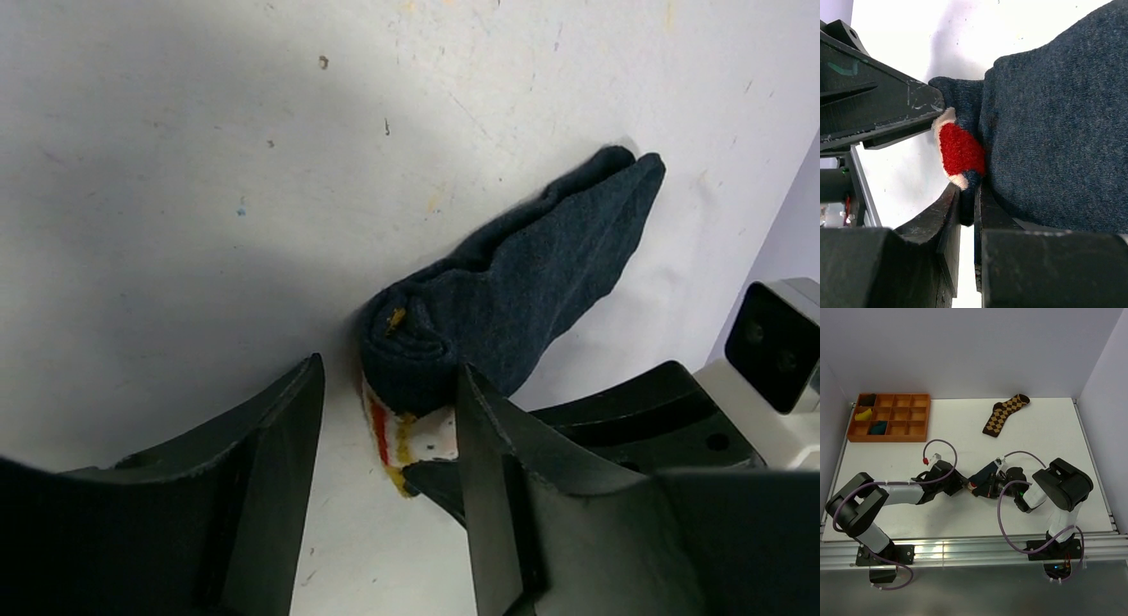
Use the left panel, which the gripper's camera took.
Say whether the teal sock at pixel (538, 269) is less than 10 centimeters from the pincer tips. Yes
